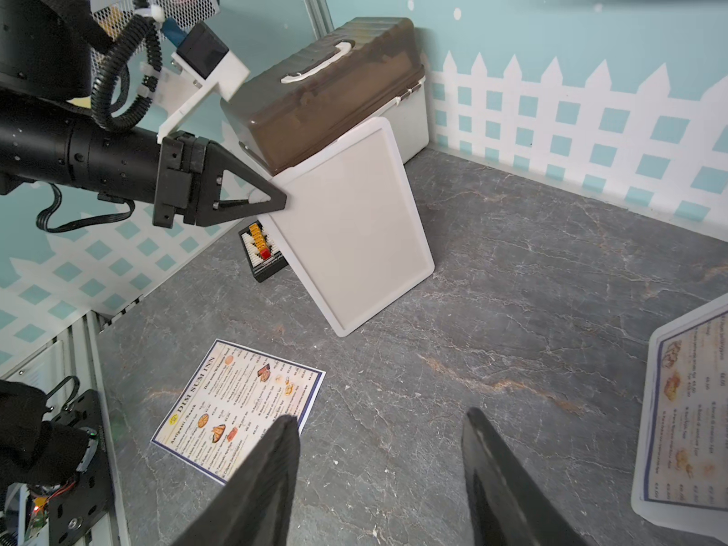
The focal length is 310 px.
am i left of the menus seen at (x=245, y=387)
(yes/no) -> no
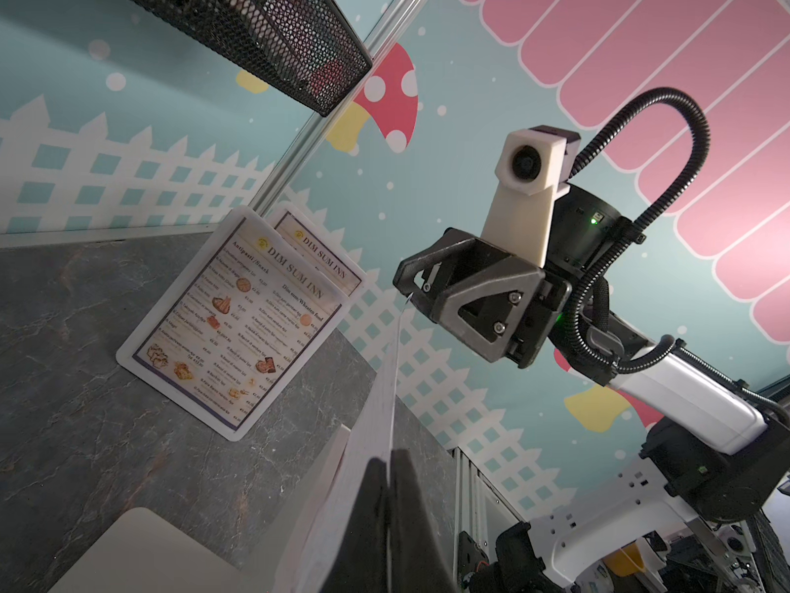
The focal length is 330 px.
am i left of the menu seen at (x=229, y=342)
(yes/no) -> no
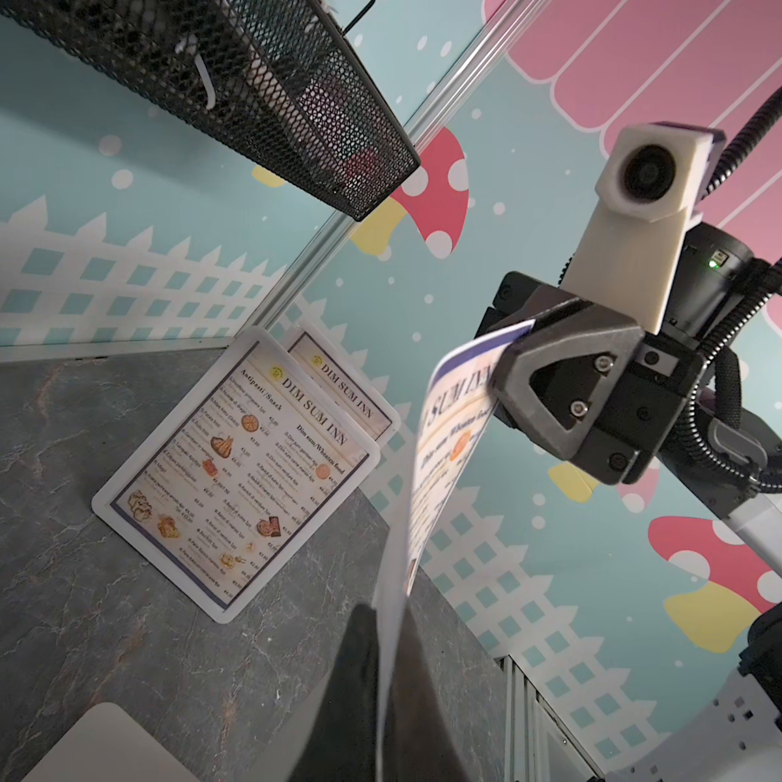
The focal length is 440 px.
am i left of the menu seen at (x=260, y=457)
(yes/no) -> no
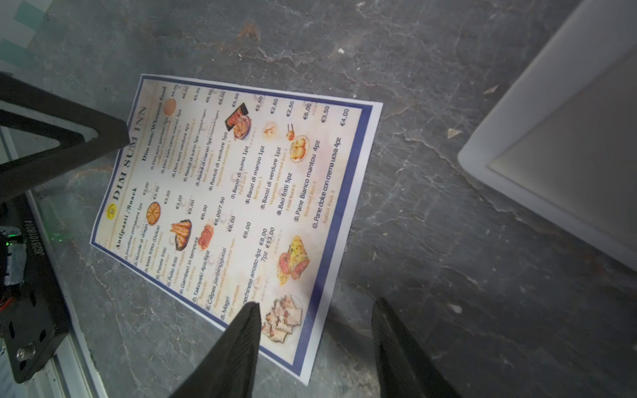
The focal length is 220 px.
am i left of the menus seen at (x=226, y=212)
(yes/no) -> no
